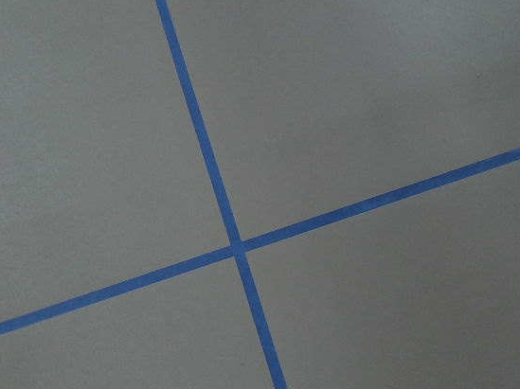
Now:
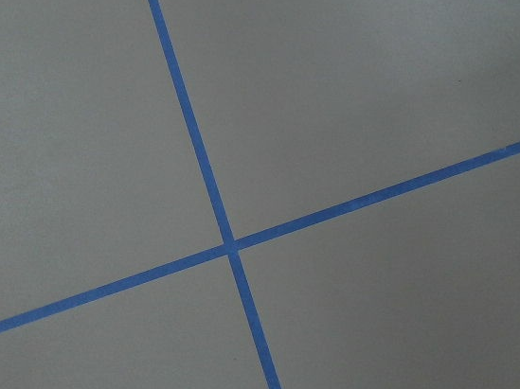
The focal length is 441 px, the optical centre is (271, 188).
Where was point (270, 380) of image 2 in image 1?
[278, 386]
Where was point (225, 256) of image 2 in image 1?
[232, 258]
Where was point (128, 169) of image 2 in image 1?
[131, 166]
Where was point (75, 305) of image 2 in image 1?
[76, 307]
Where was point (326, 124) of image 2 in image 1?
[338, 121]
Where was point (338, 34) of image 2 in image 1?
[351, 26]
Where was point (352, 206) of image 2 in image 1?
[365, 207]
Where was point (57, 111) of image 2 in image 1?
[57, 104]
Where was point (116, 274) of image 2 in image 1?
[119, 276]
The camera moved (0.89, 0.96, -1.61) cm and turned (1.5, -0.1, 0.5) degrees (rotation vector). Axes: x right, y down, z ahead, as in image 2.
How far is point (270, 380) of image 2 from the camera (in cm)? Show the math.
Match in image 1: (278, 386)
Lens distortion: small
With the camera's turn undone = (278, 386) rotated by (-1.5, 0.1, -0.5) degrees = (281, 400)
Shift in y = 400 - 380 = 20 px
Pixels from centre = 400 - 188 = 212 px
Depth = (focal length · move down - pixels from centre · move ahead) / shift = (441 · 0.96 - 212 · (-1.61)) / 20 = (423.36 - (-341.32)) / 20 = 764.68 / 20 = 38.2 cm
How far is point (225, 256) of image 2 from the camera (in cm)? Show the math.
Match in image 1: (232, 258)
Lens distortion: small
With the camera's turn undone = (232, 258) rotated by (-1.5, 0.1, -0.5) degrees = (233, 270)
Shift in y = 270 - 256 = 14 px
Pixels from centre = 270 - 188 = 82 px
Depth = (focal length · move down - pixels from centre · move ahead) / shift = (441 · 0.96 - 82 · (-1.61)) / 14 = (423.36 - (-132.02)) / 14 = 555.38 / 14 = 39.7 cm
